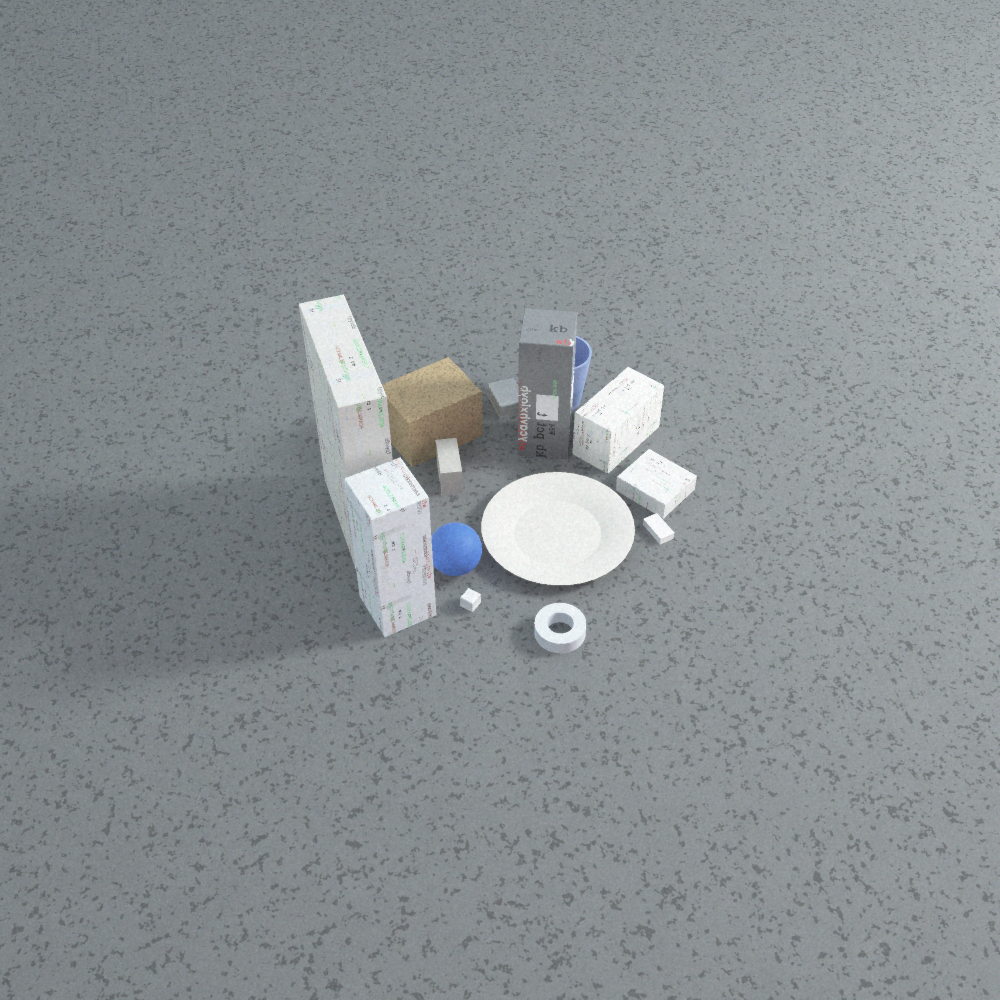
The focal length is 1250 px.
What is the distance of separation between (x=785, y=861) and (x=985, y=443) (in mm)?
729

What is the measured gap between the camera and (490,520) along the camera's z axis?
1607mm

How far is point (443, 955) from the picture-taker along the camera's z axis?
1.225 m

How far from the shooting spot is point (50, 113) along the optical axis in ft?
7.721

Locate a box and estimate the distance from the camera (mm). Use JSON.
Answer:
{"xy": [392, 545], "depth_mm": 1391}

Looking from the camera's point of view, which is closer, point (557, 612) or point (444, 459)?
point (557, 612)

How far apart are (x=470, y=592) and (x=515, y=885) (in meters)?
0.376

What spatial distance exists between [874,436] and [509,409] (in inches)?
20.04

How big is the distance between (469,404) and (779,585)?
47.2 centimetres

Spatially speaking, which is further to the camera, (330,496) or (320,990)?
(330,496)

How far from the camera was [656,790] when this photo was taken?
135.1 cm

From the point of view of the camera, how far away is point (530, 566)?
1.558 m

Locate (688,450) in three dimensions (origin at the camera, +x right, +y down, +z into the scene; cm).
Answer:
(25.9, -6.8, 171.6)

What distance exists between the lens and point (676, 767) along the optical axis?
137.1cm

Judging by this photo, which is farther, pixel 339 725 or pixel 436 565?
pixel 436 565

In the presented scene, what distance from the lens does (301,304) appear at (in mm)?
1463

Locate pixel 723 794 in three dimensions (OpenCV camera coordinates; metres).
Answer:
(0.241, 0.318, 1.347)

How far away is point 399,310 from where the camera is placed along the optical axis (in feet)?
6.345
